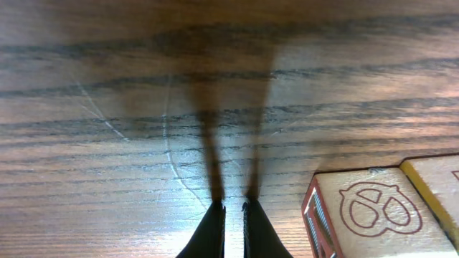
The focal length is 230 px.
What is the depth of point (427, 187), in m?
0.071
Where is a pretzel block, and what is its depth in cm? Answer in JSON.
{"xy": [368, 218], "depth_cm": 6.9}
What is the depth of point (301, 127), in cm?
6.5
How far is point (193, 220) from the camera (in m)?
0.105
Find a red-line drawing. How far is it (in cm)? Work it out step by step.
Pixel: (375, 196)
Edges: (340, 210), (416, 207)
Span in the image = √((416 - 340)² + (210 - 207)²) = 76 px
Real span ≈ 2.3 cm
Distance = focal length · real span / span in the image = 230 · 2.3 / 76 = 7.0 cm
